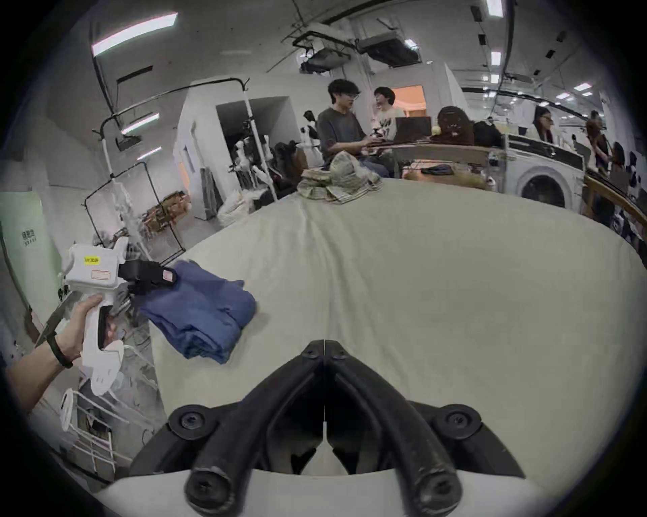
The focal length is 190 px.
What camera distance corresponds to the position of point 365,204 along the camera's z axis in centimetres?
61.4

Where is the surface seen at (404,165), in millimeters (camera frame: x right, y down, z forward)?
(721, -834, 1480)

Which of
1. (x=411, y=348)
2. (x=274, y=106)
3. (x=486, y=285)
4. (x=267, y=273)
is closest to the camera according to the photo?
(x=411, y=348)

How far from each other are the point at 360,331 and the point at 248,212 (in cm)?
307.6

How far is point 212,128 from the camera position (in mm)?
2910

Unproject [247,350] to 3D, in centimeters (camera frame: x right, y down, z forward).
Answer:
(-11.1, 13.4, 24.7)

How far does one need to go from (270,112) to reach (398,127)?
4718 mm

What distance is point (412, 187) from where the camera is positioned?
0.729 m

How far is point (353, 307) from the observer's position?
27.3cm

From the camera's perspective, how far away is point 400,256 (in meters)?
0.350

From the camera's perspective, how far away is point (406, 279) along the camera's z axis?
296mm

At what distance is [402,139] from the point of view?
3.619 feet

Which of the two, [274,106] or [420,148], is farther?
[274,106]

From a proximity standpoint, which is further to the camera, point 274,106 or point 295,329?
point 274,106

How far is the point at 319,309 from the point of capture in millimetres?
285

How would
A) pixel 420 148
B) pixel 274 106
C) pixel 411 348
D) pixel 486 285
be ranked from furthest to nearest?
pixel 274 106, pixel 420 148, pixel 486 285, pixel 411 348

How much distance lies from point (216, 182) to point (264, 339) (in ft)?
14.217

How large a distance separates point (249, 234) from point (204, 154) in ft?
14.017

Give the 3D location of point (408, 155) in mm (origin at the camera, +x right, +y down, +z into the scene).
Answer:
(621, -756, 1182)

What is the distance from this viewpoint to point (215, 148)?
10.229 feet

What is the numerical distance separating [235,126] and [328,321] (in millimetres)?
6051

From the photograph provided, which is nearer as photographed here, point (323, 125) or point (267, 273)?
point (267, 273)

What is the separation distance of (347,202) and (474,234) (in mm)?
434
